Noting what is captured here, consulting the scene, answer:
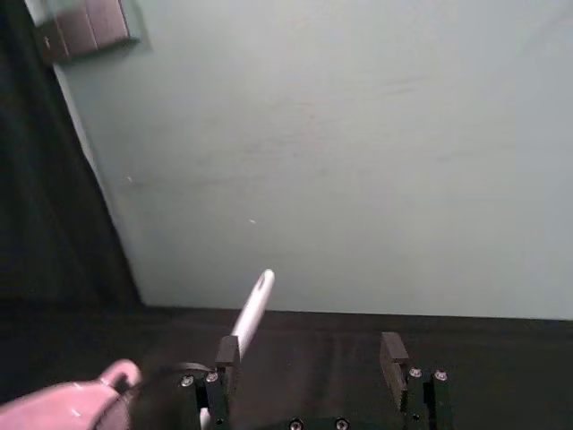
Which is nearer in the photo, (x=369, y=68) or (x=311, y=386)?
(x=311, y=386)

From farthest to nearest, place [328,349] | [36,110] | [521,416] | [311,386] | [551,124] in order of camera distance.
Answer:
1. [36,110]
2. [551,124]
3. [328,349]
4. [311,386]
5. [521,416]

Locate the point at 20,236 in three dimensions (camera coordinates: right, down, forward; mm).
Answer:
(-632, 49, 830)

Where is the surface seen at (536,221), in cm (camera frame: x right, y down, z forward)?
(46.2, 1.1, 64.3)

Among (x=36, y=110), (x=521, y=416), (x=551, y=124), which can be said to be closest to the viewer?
(x=521, y=416)

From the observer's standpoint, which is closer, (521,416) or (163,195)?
(521,416)

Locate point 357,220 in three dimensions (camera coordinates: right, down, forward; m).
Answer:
(0.152, 0.011, 0.747)

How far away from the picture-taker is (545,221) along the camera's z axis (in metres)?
0.64

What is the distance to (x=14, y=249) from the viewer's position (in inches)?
32.53

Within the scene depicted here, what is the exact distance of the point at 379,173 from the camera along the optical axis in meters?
0.70

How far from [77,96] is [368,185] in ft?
2.42

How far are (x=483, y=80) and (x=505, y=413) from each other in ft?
1.70

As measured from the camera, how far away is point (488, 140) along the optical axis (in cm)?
62.4

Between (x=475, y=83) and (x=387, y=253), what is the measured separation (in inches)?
14.18

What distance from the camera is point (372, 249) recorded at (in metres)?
0.76

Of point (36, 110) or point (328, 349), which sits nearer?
point (328, 349)

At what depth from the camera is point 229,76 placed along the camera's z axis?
72.8cm

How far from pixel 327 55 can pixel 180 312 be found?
1.710ft

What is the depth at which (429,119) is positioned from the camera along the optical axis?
0.64 meters

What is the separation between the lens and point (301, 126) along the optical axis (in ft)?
2.35

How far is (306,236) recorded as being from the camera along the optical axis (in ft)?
2.61

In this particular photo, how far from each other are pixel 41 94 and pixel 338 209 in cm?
74.2

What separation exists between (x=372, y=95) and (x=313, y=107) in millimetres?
114
